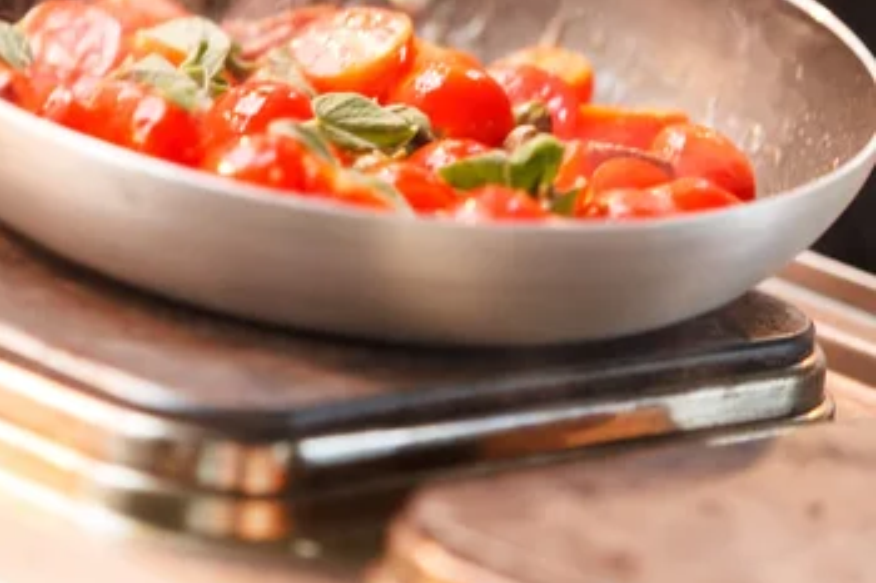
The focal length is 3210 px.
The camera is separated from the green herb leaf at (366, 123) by 0.709 m.
